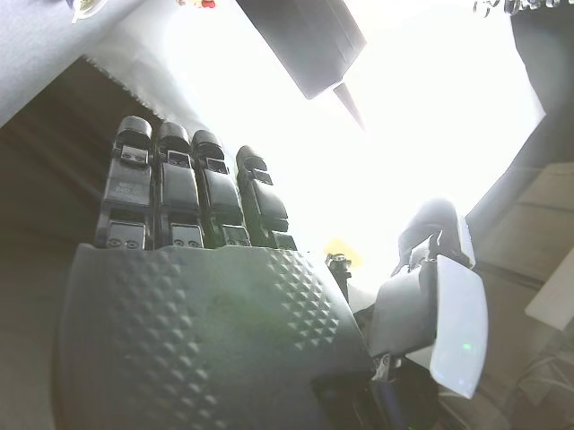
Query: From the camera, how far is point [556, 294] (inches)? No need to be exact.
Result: I'd estimate 67 in.
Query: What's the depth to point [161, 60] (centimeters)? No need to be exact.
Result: Point [161, 60] sits about 50 cm away.
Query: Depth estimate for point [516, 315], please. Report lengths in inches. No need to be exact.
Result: Point [516, 315] sits about 71 in away.
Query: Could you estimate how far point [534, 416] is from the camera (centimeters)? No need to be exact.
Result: It's about 162 cm away.
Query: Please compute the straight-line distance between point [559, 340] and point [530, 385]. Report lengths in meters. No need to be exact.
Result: Best guess: 0.31 m.
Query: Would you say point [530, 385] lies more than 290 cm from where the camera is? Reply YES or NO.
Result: NO
